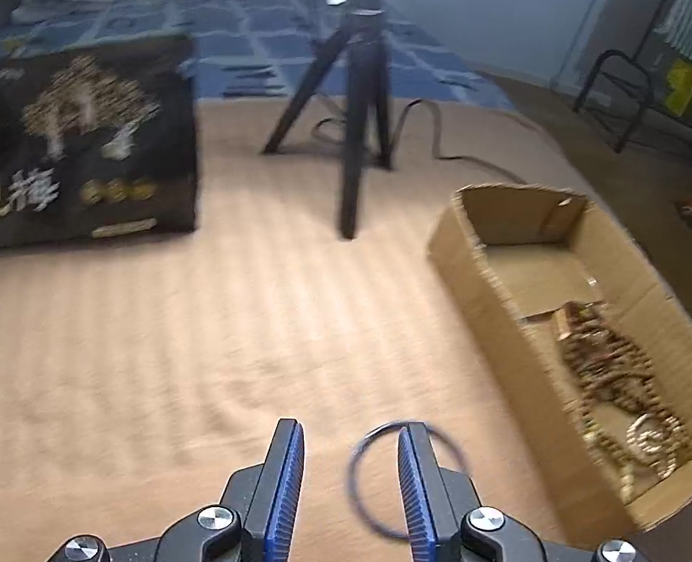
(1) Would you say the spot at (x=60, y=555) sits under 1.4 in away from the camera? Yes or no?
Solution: no
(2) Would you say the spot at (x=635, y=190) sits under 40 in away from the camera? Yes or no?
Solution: no
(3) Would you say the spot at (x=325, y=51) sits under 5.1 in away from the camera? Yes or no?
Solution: no
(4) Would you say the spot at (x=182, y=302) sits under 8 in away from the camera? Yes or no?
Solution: no
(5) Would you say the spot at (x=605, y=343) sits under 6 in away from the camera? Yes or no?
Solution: no
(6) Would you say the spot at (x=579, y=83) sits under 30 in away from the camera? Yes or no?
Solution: no
